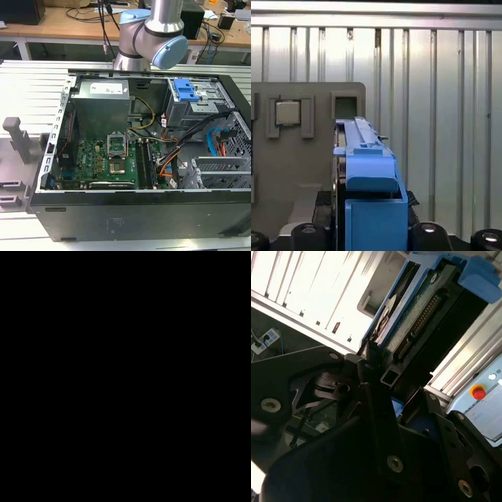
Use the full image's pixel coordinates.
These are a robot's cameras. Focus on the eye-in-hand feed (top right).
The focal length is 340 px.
Width across the small chip at (287, 113), please.
=> 3.2 cm
Which lies at the greater depth: the small chip at (287, 113) or the disk at (364, 150)?
=> the small chip
Can you tell how far the grey holder at (253, 150) is from the camera?
=> 47.0 cm
